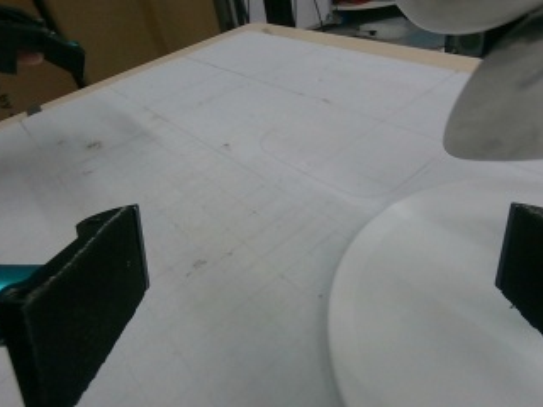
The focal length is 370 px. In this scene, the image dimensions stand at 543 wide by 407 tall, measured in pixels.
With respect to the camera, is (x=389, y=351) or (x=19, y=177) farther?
(x=19, y=177)

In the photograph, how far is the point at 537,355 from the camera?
0.490 feet

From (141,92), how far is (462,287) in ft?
1.519

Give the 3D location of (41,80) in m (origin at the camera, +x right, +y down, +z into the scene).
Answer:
(-1.078, -0.578, 1.748)

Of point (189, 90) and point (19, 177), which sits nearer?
point (19, 177)

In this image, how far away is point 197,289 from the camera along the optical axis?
0.228 metres

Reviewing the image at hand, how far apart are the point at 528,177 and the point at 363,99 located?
6.98 inches

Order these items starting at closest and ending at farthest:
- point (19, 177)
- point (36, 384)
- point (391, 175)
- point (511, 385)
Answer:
point (36, 384)
point (511, 385)
point (391, 175)
point (19, 177)

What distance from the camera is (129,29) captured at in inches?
70.77

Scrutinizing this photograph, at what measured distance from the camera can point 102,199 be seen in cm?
32.2

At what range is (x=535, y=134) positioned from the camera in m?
0.163

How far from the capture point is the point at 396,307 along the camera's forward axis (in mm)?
179

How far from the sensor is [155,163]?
1.158 ft

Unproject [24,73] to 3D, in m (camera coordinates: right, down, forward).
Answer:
(-1.125, -0.592, 1.700)

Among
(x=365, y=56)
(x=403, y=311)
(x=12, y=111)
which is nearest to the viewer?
(x=403, y=311)

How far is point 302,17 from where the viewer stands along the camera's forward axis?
2475mm

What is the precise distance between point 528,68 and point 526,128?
0.104 feet

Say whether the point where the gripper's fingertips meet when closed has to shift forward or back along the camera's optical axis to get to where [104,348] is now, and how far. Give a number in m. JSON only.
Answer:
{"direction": "back", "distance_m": 0.039}

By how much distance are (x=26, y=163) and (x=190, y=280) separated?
0.287 metres

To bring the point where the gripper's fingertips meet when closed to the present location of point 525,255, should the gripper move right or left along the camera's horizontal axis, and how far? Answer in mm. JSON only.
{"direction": "right", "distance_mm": 45}

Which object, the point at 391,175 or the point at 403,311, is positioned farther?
the point at 391,175

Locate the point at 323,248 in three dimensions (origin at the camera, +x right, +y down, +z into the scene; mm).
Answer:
(33, 28, 233)

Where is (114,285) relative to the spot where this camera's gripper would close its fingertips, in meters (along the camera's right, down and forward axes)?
(-0.045, 0.009, -0.035)

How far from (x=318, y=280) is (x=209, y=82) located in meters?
0.360

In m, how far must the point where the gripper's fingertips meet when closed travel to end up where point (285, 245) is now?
0.131

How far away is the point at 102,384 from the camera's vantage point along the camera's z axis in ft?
0.626
